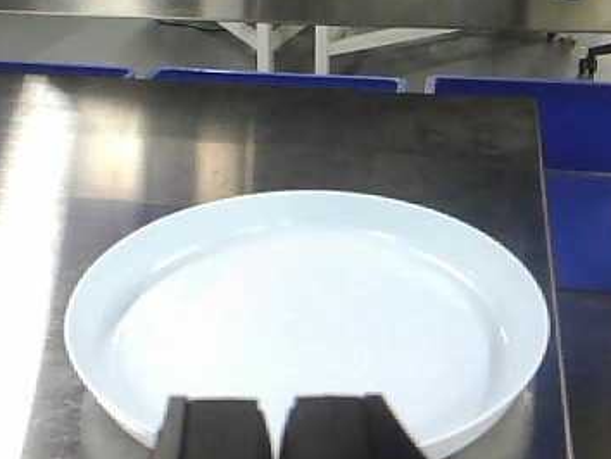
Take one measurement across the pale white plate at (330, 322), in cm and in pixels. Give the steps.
Actual span ≈ 18.2 cm
Opposite edges: (67, 308), (548, 334)
Span in the image = √((548 − 67)² + (334 − 308)²) = 482 px
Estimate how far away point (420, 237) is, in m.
0.39
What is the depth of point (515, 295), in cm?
34.1
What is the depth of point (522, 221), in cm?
42.3
